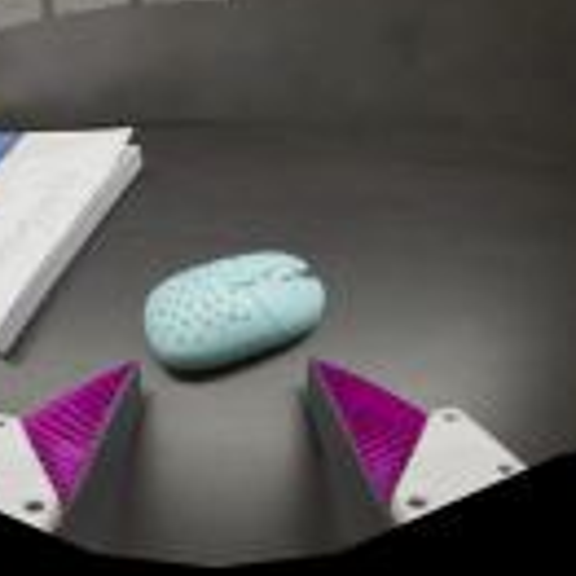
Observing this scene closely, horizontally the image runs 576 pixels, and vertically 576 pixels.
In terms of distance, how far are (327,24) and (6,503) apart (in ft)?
1.440

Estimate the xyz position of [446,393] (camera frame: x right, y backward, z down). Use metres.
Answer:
(0.095, -0.208, 0.065)

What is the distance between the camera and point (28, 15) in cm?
26.4

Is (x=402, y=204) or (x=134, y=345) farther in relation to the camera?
(x=402, y=204)

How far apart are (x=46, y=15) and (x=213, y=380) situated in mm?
403

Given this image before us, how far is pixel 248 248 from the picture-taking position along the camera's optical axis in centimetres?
27.4

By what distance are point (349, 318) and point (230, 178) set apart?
173 mm

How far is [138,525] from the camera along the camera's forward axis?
0.476 ft

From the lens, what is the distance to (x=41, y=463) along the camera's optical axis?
78 millimetres

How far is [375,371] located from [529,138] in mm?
463

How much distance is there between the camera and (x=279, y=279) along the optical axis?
21.4cm

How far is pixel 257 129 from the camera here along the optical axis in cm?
39.9

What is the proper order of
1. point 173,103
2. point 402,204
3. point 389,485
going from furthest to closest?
point 173,103, point 402,204, point 389,485

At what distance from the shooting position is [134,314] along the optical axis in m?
0.226

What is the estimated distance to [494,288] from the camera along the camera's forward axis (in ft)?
0.875

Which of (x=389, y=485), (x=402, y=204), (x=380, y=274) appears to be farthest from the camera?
(x=402, y=204)

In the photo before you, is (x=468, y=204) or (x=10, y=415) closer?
(x=10, y=415)

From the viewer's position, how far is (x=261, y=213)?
302mm

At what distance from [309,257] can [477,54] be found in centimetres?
34.6

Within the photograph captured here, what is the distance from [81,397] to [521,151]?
55.9cm

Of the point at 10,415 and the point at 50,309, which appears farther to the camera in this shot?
the point at 50,309

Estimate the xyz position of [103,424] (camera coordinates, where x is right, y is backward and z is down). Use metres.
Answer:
(-0.057, -0.110, 0.047)

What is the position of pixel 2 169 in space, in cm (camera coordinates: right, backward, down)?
(-26.6, -27.6, -10.3)
